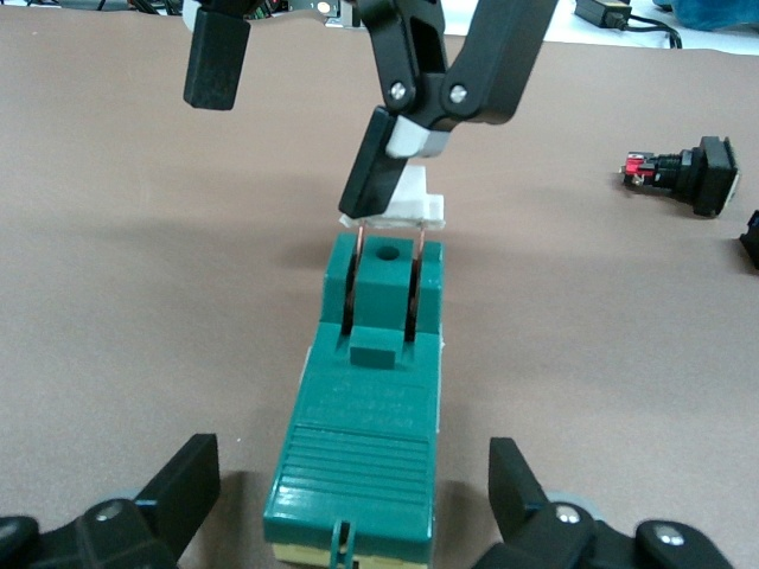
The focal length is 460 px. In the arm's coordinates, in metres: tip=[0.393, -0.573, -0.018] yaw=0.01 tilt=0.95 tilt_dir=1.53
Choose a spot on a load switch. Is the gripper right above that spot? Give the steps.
Load switch: at (374, 404)
Spot straight below the gripper: (354, 463)
Error right in the picture ≈ 0.005 m
Error up in the picture ≈ -0.004 m
Picture right, in the arm's axes = (cos(yaw), sin(yaw)) = (cos(0.01), sin(0.01)) = (1.000, 0.010)
Picture up, in the arm's axes = (-sin(yaw), cos(yaw)) = (-0.010, 1.000)
Move = error right * picture right + error up * picture up = 0.005 * (1.000, 0.010) + (-0.004) * (-0.010, 1.000) = (0.005, -0.004) m
New position = tip + move = (0.393, -0.573) + (0.005, -0.004) = (0.398, -0.577) m
Distance to move = sqrt(0.005^2 + (-0.004)^2) = 0.006 m
Lined up (within 0.02 m)? 0.006 < 0.02, so yes
